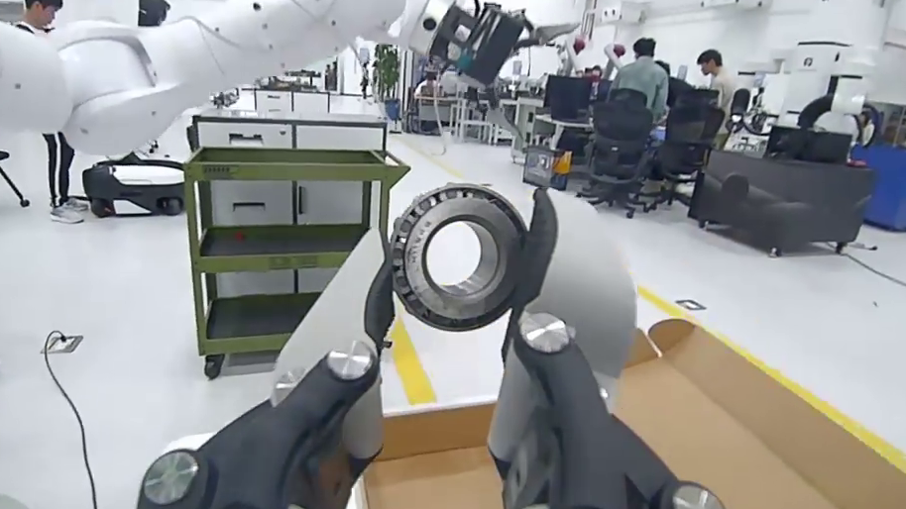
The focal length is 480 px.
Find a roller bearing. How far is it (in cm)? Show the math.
Position in the image: (459, 312)
Endpoints: (438, 327), (468, 184)
Span in the image = √((468 − 438)² + (327 − 184)²) = 146 px
True span ≈ 4.0 cm
Depth = focal length × true span / span in the image = 480 × 4.0 / 146 = 13.2 cm
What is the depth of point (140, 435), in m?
1.431
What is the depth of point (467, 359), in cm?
188.6
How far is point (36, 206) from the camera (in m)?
3.373
